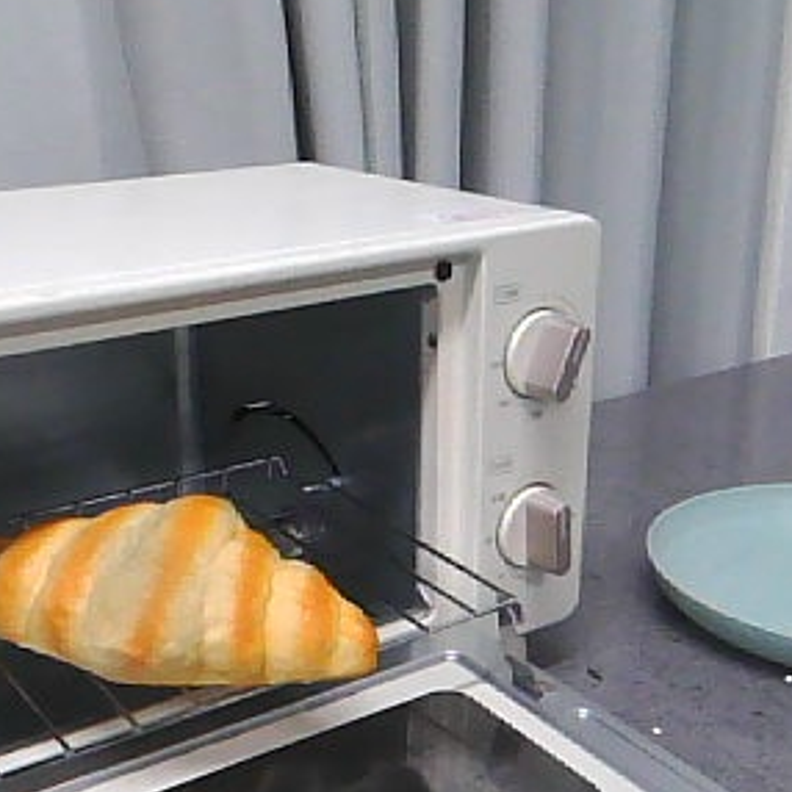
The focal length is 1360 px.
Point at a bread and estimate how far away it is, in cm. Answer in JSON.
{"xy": [139, 594], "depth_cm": 43.7}
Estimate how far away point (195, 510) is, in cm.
46.1
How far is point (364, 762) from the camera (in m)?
0.515
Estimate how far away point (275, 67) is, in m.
0.780
